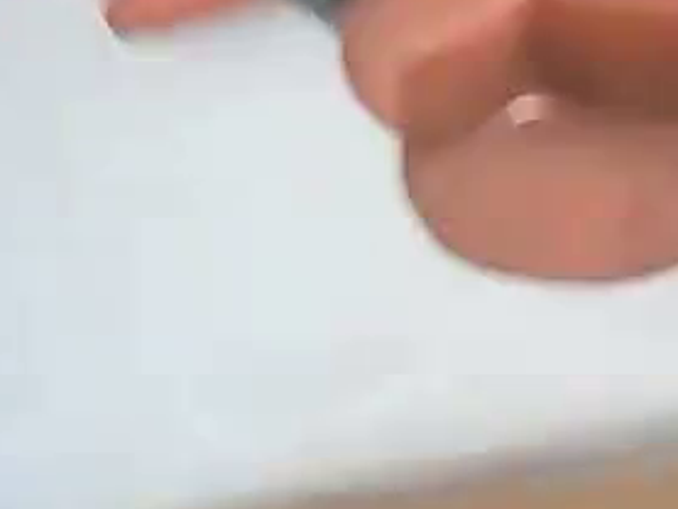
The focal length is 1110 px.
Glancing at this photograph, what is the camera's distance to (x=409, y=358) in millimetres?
359

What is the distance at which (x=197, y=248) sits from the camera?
0.352 meters

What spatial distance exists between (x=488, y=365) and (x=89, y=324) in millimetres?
128

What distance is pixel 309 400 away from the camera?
0.346 metres

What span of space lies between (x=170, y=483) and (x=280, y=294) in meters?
0.069

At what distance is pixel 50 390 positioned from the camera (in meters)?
0.327

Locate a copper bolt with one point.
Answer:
(578, 77)

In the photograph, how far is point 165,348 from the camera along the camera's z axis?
34.0 centimetres

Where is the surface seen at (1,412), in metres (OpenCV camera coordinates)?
(-0.099, 0.046, 0.321)

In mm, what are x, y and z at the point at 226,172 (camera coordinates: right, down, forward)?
(-37, -27, 361)

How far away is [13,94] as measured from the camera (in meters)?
0.352

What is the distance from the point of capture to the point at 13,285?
0.334 m

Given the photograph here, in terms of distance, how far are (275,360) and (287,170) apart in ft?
0.209

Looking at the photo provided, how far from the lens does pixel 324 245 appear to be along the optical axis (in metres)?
0.363

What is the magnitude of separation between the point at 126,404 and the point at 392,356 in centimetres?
8.7
